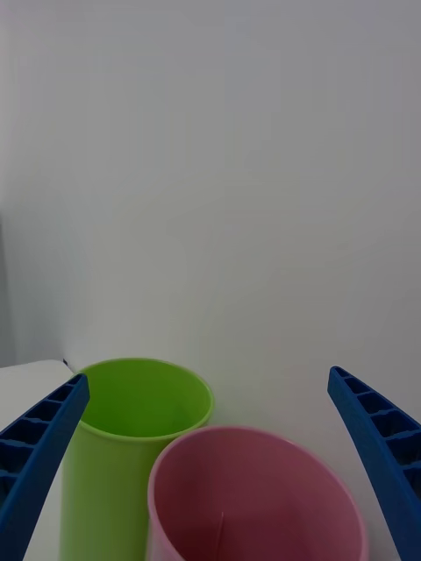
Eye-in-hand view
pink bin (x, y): column 254, row 491
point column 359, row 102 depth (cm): 31.8
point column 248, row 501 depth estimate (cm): 34.6
